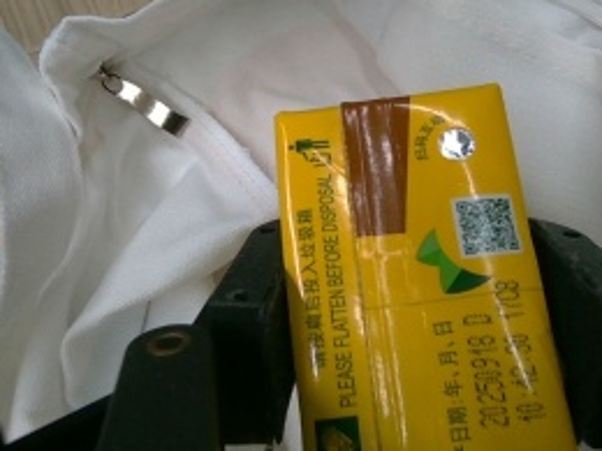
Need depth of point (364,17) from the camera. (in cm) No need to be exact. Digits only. 19
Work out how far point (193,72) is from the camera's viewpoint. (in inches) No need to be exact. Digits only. 8
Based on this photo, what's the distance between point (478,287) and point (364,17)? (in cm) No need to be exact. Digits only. 15
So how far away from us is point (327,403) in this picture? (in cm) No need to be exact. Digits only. 7
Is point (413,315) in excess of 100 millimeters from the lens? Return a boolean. false
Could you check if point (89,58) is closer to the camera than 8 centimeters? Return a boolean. false
